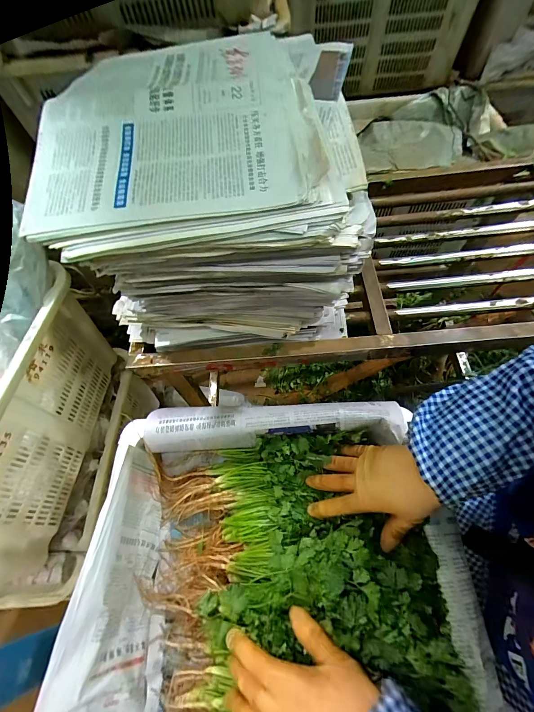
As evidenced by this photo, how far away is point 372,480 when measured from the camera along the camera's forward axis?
0.370 m

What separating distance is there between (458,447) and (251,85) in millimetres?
459

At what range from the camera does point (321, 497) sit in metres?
0.422

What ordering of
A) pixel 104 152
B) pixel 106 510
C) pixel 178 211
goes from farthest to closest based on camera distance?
pixel 106 510 → pixel 104 152 → pixel 178 211

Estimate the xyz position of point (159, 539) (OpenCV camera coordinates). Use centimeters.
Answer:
(-16.3, 27.7, 45.8)

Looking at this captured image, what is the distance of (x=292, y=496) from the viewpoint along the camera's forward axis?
446mm

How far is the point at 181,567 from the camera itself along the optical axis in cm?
46.6

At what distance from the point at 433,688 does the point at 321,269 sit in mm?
435

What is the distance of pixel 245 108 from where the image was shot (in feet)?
1.113

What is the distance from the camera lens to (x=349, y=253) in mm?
315

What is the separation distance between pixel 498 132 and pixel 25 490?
161.8 cm

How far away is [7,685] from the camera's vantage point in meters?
0.350

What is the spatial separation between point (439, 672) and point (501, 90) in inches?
69.68

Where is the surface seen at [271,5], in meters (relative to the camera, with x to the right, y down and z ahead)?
(0.010, -0.776, 0.671)

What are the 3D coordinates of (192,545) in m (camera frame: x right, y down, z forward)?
(-0.118, 0.301, 0.480)

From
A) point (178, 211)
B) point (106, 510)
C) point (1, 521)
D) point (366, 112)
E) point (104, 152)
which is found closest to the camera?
point (178, 211)

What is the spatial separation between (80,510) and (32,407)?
12.76 inches

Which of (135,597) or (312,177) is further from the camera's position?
(135,597)

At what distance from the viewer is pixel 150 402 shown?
1277 millimetres

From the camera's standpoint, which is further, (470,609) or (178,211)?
(470,609)

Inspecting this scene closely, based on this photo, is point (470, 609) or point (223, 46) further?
point (223, 46)

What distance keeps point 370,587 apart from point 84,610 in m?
0.319

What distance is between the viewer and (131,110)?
348 mm
